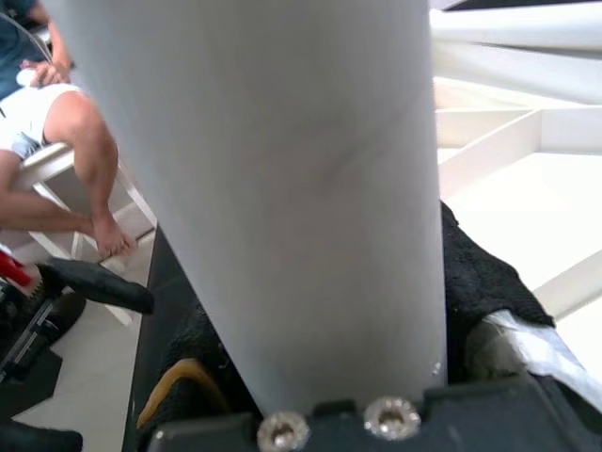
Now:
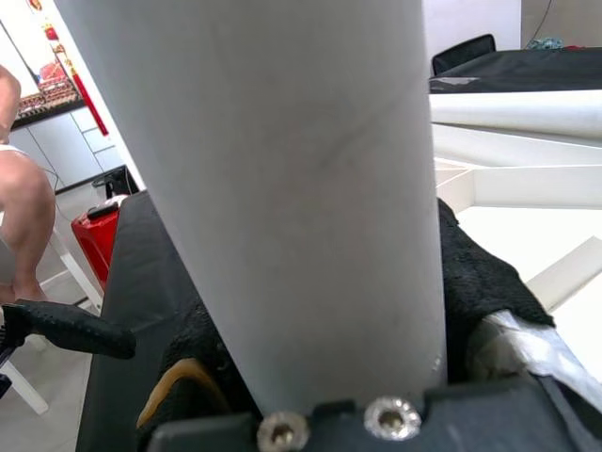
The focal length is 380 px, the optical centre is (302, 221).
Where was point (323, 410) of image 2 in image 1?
on the gripper
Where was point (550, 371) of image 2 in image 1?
on the gripper
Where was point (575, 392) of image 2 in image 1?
on the gripper
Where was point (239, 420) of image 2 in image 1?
on the gripper
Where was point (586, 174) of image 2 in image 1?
out of view
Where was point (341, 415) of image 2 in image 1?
on the gripper
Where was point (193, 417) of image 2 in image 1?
on the gripper
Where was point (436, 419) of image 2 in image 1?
on the gripper
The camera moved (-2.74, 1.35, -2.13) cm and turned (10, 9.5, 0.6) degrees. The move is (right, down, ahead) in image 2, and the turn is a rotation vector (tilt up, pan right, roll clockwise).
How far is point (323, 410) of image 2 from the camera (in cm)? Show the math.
Same point in image 1: it moves with the camera, so can't triangulate
Depth by eye: about 6.4 cm
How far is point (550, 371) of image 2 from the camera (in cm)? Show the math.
Same point in image 1: it moves with the camera, so can't triangulate
Depth by eye: about 6.4 cm
